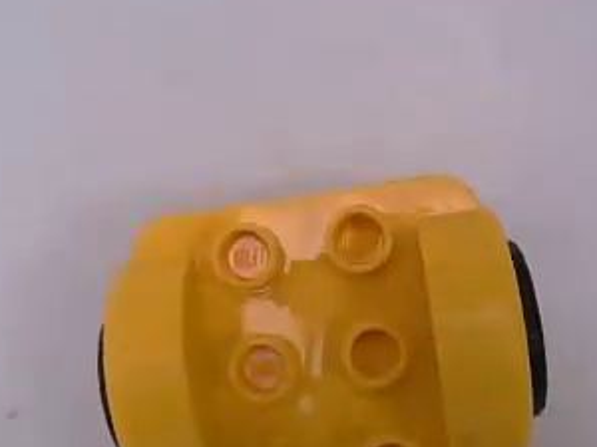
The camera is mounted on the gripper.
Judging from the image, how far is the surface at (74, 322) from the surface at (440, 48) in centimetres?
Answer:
7.8 centimetres
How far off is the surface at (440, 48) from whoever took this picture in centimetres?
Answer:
13.3 centimetres
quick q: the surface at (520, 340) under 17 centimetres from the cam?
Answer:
Yes
